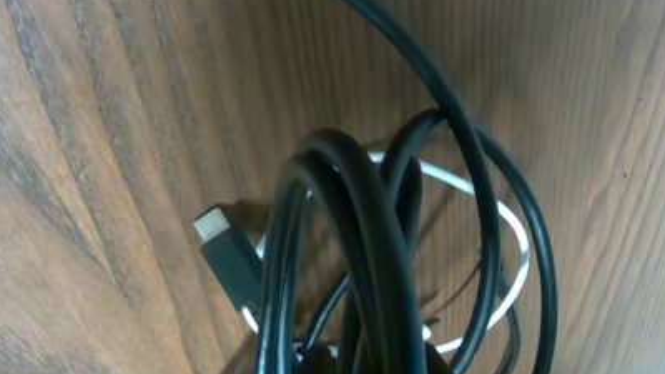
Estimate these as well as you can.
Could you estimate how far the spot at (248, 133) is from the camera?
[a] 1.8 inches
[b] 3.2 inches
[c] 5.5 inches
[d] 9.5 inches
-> [c] 5.5 inches
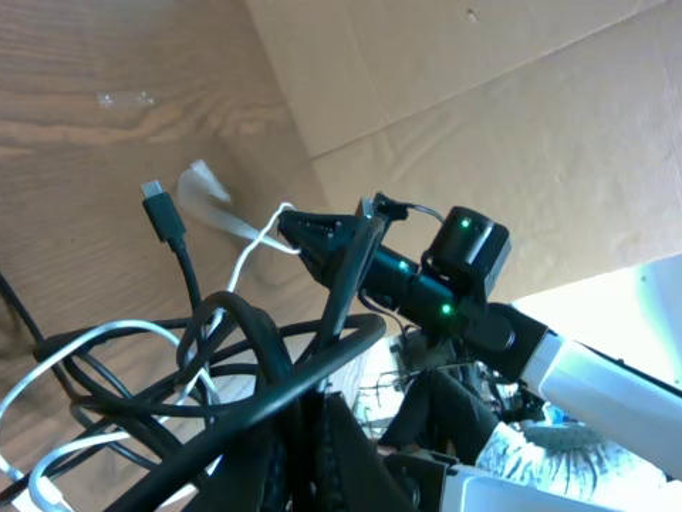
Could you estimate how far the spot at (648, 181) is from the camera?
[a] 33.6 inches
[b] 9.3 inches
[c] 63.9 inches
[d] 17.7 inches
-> [a] 33.6 inches
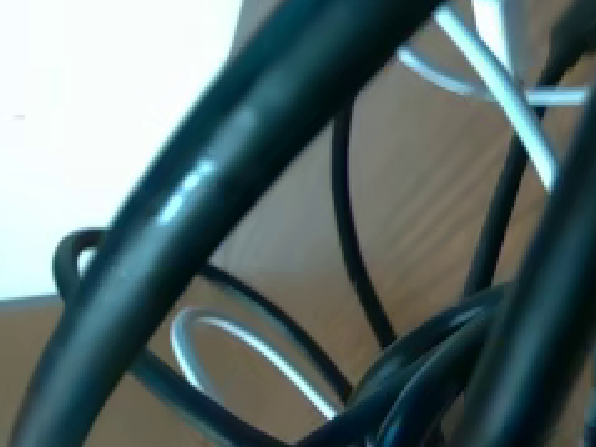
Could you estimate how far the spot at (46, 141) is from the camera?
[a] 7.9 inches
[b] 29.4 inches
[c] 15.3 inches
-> [b] 29.4 inches
